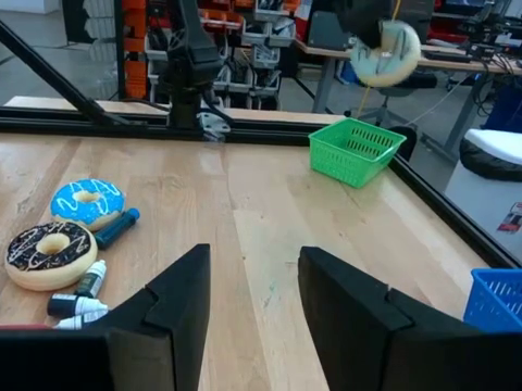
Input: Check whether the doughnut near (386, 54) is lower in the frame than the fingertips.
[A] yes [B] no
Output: B
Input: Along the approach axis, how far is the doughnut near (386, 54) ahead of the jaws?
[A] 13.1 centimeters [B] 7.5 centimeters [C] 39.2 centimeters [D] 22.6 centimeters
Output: C
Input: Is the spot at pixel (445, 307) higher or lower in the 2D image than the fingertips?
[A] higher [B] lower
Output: B
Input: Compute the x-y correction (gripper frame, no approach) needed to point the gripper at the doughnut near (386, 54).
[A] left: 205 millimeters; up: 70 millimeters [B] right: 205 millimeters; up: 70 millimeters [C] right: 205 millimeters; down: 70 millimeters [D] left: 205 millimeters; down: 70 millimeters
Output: B
